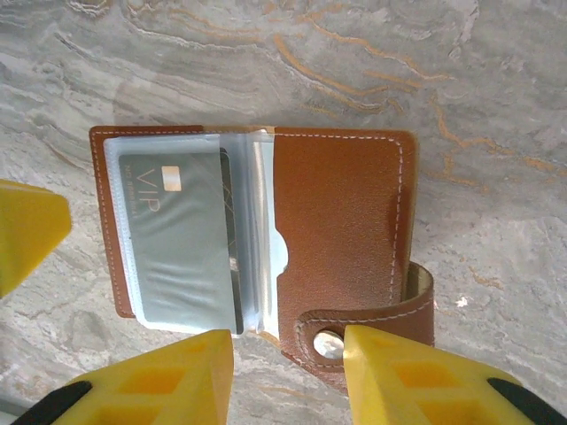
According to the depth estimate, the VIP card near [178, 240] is sixteen centimetres from the camera.
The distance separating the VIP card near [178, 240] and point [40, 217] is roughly six centimetres.
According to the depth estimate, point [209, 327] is seventeen centimetres from the camera.
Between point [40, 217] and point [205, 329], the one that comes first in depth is point [40, 217].
